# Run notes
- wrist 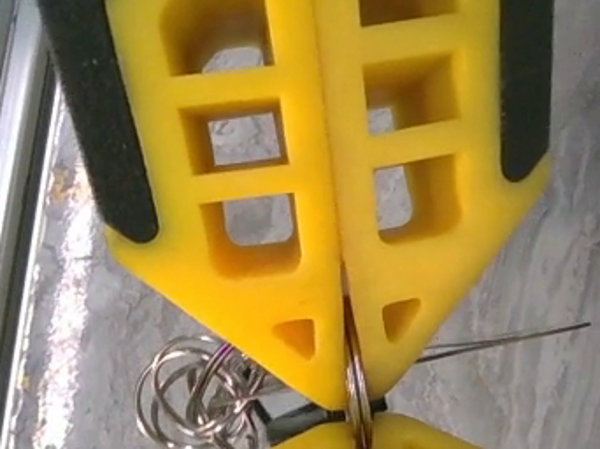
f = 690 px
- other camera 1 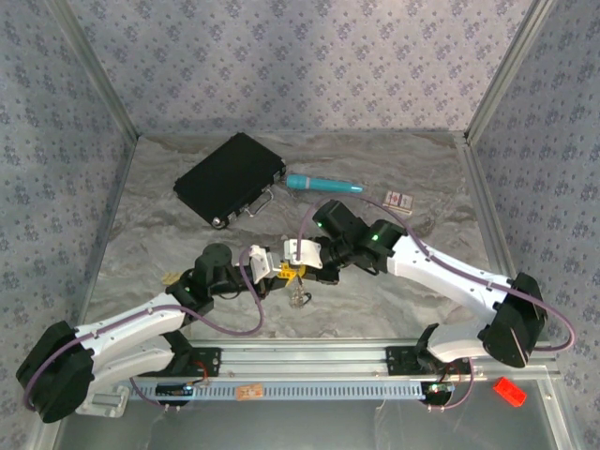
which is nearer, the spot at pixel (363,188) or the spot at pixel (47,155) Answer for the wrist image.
The spot at pixel (363,188)

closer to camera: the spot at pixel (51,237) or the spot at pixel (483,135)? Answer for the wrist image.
The spot at pixel (483,135)

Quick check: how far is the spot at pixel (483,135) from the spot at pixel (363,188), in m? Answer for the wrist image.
0.015 m

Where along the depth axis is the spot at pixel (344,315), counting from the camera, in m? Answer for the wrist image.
0.085 m

